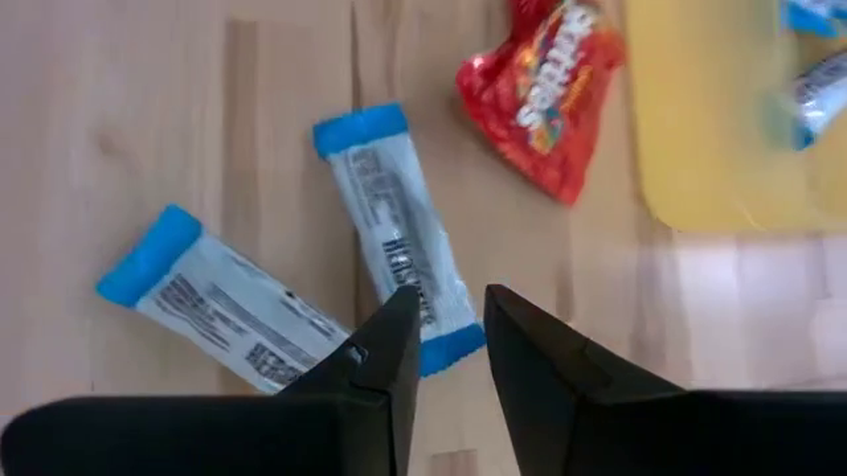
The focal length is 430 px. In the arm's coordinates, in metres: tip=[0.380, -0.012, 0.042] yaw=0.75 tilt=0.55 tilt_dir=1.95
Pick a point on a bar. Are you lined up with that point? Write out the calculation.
Bar: at (396, 238)
Where the gripper would land: (431, 306)
Error right in the image ~ -0.012 m
Error up in the image ~ 0.022 m
Image right, in the arm's axes = (cos(yaw), sin(yaw)) = (cos(0.75), sin(0.75)) = (0.732, 0.682)
Image up, in the arm's axes = (-sin(yaw), cos(yaw)) = (-0.682, 0.732)
Move = error right * image right + error up * image up = -0.012 * (0.732, 0.682) + 0.022 * (-0.682, 0.732) = (-0.024, 0.008) m
Goal = tip + move = (0.380, -0.012) + (-0.024, 0.008) = (0.356, -0.004) m
Length of the move = sqrt((-0.024)**2 + 0.008**2) = 0.025 m
Lined up (within 0.02 m)? 0.025 >= 0.02, so no
